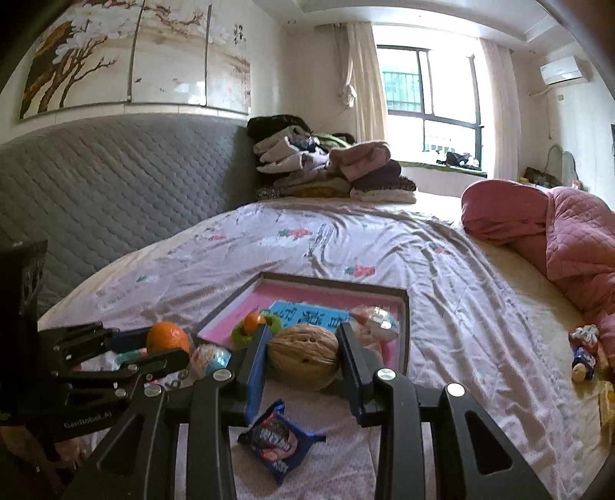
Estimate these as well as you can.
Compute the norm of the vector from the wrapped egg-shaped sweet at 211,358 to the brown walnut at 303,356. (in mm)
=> 209
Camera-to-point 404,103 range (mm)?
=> 2608
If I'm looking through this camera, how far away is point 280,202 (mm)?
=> 1211
